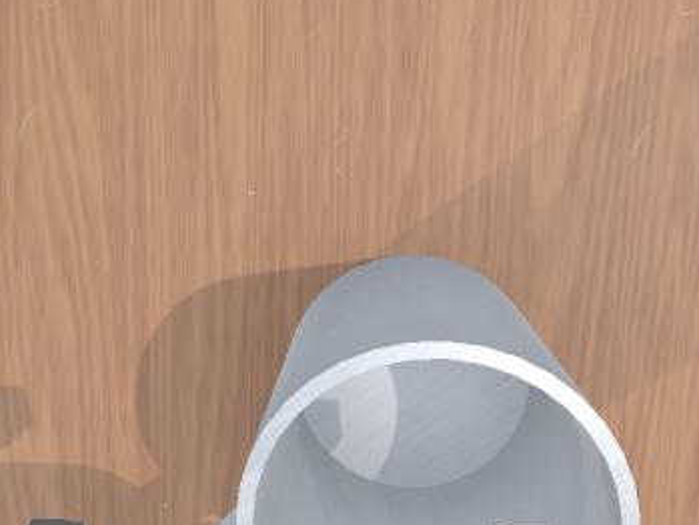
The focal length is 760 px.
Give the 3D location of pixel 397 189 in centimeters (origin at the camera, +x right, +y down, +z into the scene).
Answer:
(1.3, -2.0, 20.6)

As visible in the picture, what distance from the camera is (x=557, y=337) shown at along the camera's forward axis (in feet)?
0.70

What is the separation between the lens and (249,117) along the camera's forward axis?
20.4 centimetres

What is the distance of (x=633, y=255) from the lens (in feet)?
0.68

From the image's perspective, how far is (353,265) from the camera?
0.690 feet

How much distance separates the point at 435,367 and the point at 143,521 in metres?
0.10

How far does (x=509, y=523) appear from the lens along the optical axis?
0.18 m

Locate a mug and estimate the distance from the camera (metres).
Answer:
[409,479], 0.217 metres

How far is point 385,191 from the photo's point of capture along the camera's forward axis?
0.21 metres

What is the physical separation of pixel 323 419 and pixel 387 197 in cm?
6.5

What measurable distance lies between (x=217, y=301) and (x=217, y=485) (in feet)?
0.18

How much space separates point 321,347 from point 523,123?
92 millimetres

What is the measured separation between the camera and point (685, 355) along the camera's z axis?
212 millimetres

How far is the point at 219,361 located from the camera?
217 millimetres

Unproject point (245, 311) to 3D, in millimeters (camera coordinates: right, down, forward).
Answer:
(-29, 14, 214)
